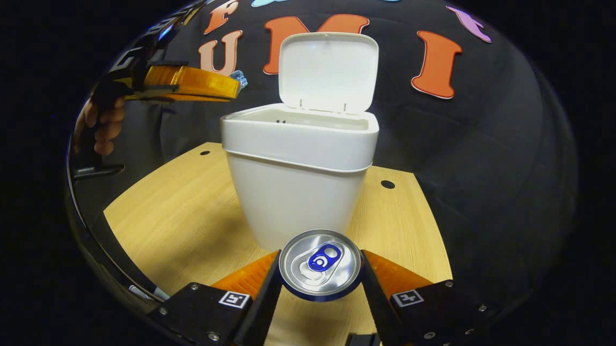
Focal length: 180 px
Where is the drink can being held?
The can is between the gripper's two fingers, in front of the white bin.
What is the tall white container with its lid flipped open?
A trash bin
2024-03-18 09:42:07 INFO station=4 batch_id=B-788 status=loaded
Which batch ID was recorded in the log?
B-788
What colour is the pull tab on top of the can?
Blue
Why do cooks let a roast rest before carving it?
Resting lets the juices settle back through the meat, so less runs out when it is cut.
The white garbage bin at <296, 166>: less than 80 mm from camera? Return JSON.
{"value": false}
